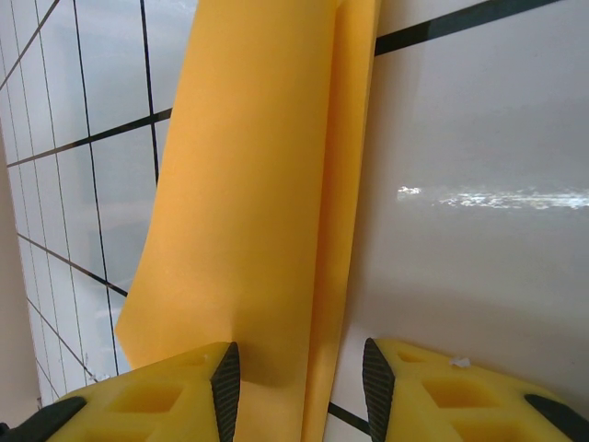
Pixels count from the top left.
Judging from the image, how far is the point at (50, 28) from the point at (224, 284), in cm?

~28.8 cm

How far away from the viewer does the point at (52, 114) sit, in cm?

I'd say 30.4 cm.

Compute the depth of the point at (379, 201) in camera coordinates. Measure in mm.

Somewhere near 89 mm.

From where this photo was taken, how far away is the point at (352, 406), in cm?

Maybe 10.5 cm.

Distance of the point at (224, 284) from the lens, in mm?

Depth: 111 mm.

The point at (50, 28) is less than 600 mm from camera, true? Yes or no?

yes

